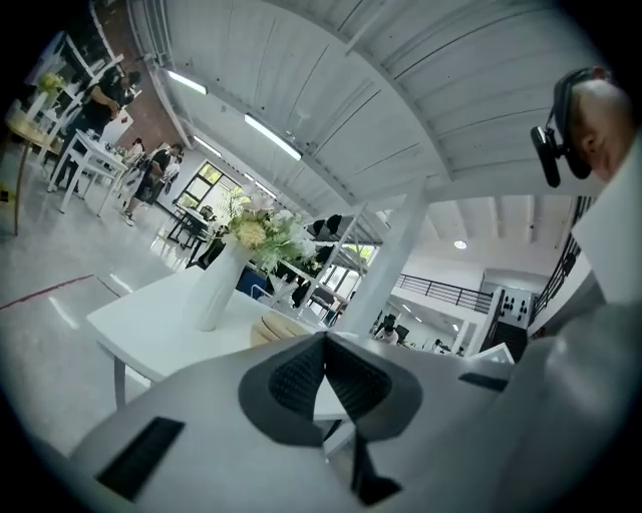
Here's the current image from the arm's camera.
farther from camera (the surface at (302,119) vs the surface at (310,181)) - the surface at (310,181)
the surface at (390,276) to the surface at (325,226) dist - 3.6 feet
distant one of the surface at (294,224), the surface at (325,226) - the surface at (325,226)
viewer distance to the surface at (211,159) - 13.1 feet
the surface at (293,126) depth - 6.7 feet
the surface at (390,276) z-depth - 4.7 feet
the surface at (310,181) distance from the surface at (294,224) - 11.3 feet
